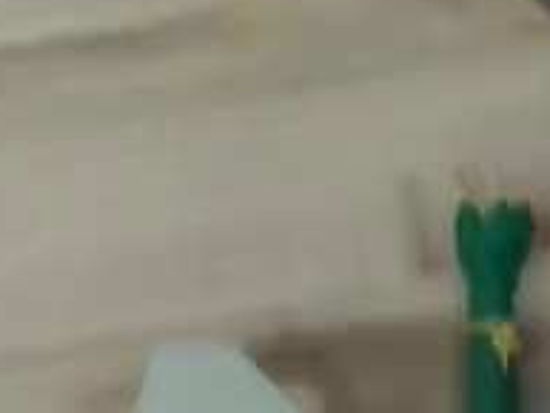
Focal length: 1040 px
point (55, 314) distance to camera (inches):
19
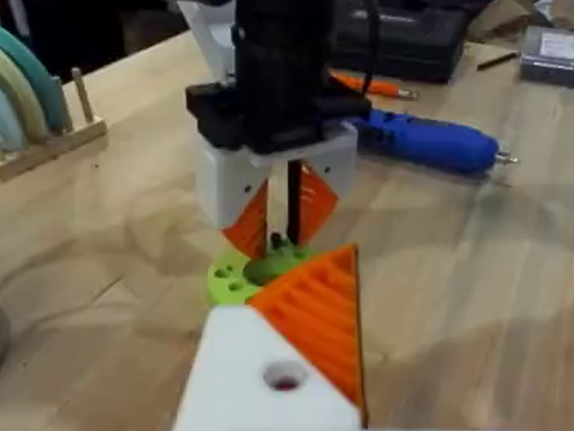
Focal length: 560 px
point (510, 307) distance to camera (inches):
16
